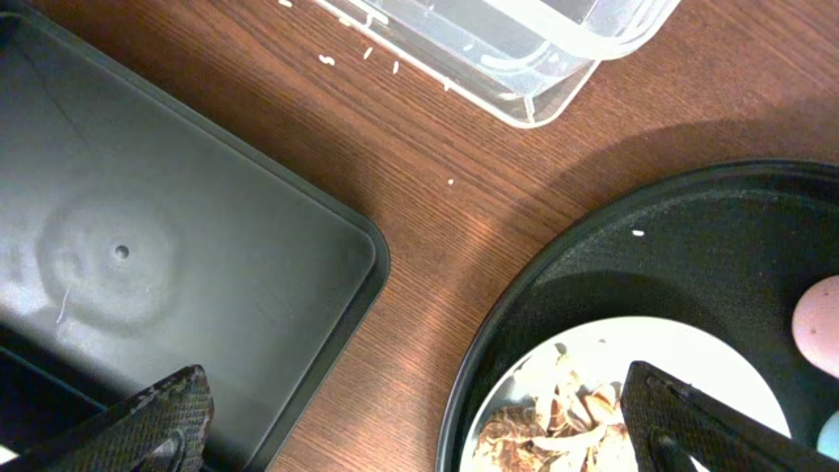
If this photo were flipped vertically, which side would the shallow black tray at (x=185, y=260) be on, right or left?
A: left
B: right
A: left
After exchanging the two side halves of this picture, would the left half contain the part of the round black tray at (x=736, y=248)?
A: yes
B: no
A: yes
